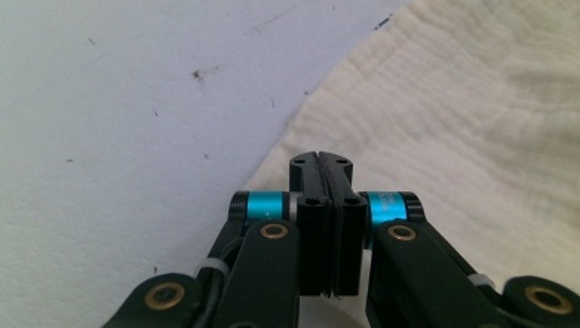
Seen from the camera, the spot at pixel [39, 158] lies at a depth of 130 millimeters.
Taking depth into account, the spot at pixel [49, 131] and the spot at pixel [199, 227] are 79 millimeters apart.
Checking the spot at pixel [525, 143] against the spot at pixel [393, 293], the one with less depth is the spot at pixel [393, 293].
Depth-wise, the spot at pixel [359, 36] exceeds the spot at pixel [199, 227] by 50 millimeters.
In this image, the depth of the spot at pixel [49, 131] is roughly 135 millimeters.
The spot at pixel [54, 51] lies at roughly 154 millimeters from the camera.
